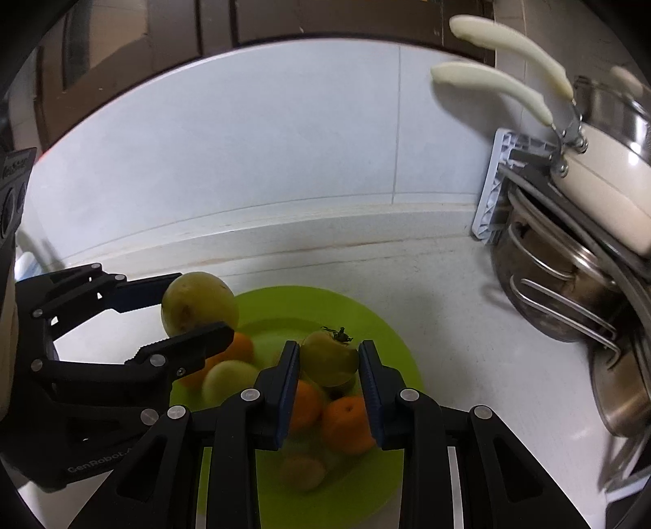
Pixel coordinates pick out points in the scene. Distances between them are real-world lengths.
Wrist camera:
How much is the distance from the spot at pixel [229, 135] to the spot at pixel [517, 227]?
I'd say 30.9 cm.

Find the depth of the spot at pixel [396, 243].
That's 31.6 cm.

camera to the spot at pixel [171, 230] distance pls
That's 27.7 cm.

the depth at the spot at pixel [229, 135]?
Somewhere near 21.3 cm.

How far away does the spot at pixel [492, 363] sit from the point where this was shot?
Around 18.9 cm.

